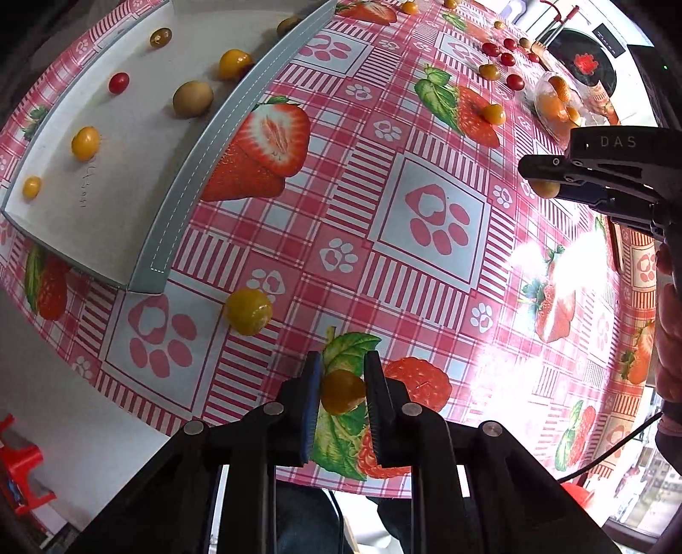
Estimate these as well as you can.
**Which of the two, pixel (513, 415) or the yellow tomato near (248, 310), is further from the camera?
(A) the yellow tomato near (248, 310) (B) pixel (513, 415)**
(B) pixel (513, 415)

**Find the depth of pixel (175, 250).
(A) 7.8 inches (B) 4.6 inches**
(B) 4.6 inches

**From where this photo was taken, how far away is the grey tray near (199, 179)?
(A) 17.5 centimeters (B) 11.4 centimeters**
(B) 11.4 centimeters

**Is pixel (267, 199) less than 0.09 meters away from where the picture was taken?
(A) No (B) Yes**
(A) No

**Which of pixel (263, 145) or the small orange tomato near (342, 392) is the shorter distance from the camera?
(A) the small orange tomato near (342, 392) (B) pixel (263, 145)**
(A) the small orange tomato near (342, 392)

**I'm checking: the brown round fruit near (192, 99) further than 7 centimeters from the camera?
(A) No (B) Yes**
(B) Yes

